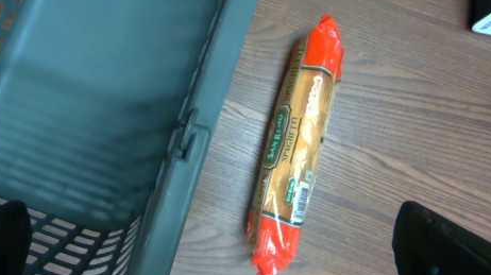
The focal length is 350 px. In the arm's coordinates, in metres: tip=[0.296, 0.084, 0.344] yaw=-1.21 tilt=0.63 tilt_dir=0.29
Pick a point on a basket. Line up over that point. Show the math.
Basket: pixel (60, 16)
Spot straight below the gripper: (191, 171)
Gap right in the picture ≈ -0.172 m
Gap up in the picture ≈ 0.193 m
Picture right, in the arm's axes = (cos(yaw), sin(yaw)) = (cos(-1.21), sin(-1.21)) = (0.353, -0.936)
Picture up, in the arm's axes = (-sin(yaw), cos(yaw)) = (0.936, 0.353)
Move = gap right × picture right + gap up × picture up = -0.172 × (0.353, -0.936) + 0.193 × (0.936, 0.353) = (0.120, 0.229) m
Target = tip + move = (0.296, 0.084) + (0.120, 0.229) = (0.416, 0.313) m
Length of the move = √(0.120² + 0.229²) = 0.259 m
Lined up before the move (within 0.02 m)? 0.259 ≥ 0.02, so no
